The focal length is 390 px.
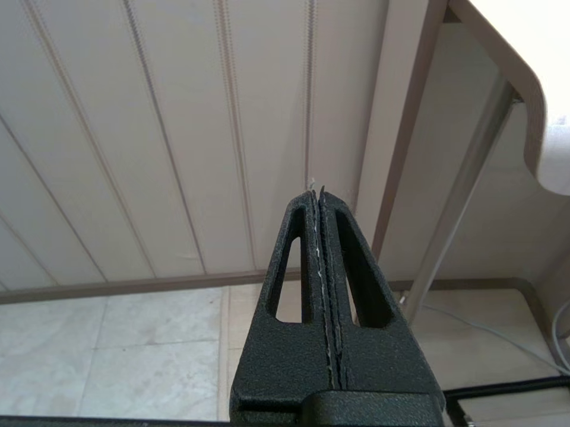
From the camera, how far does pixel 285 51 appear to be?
1.918 ft

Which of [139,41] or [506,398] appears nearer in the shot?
[139,41]

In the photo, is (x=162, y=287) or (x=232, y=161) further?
(x=162, y=287)

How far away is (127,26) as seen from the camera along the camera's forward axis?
1.804 feet

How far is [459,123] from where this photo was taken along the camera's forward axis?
0.689m

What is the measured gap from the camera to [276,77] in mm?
618

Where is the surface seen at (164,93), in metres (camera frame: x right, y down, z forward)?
(-0.194, -0.193, 0.631)

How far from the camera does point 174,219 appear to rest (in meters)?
0.864

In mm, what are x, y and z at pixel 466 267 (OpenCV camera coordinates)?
(522, 155, 1111)

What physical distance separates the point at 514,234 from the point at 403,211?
0.350 metres

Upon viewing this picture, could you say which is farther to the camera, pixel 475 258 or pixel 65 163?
pixel 475 258

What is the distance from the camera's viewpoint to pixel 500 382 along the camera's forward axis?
100.0 cm

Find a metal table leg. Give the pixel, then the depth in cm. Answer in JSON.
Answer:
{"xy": [461, 189], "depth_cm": 46.9}

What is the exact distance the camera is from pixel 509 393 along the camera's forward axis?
98.1 cm

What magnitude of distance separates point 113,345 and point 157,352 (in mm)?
125

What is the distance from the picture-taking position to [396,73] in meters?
0.529

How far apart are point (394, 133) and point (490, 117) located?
213 millimetres

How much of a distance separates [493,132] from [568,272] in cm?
91.3
